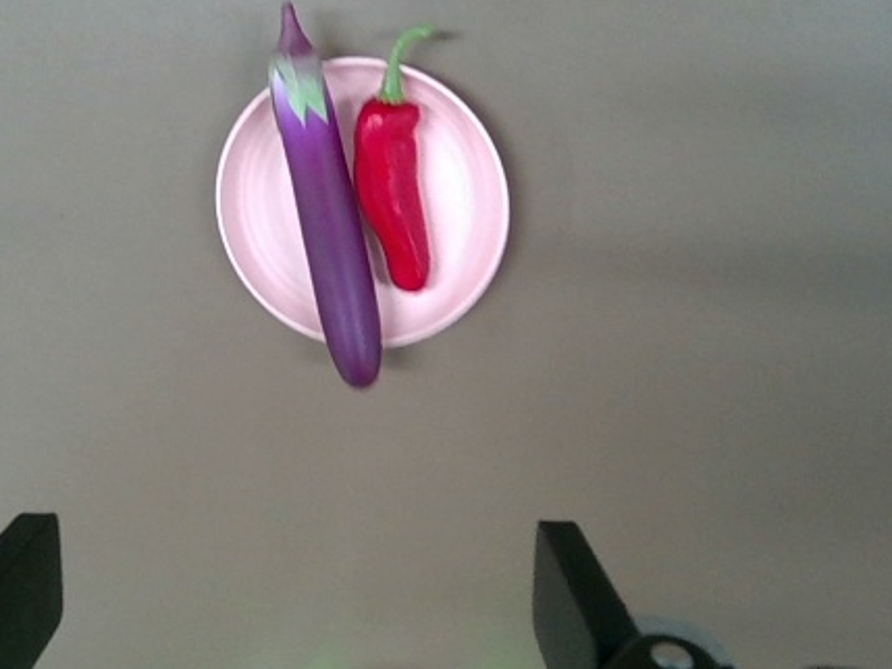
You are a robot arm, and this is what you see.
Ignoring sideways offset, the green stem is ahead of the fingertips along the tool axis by 35.0 centimetres.
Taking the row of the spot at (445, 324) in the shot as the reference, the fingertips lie below it.
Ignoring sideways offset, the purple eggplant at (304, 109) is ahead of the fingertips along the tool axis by 33.5 centimetres.
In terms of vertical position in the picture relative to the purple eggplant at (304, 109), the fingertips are further down.
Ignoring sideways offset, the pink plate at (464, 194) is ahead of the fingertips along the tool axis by 38.5 centimetres.
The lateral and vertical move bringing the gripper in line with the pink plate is 8.7 centimetres right and 7.6 centimetres up.
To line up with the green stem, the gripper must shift right.
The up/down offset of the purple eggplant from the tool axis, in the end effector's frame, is 12.7 centimetres up.
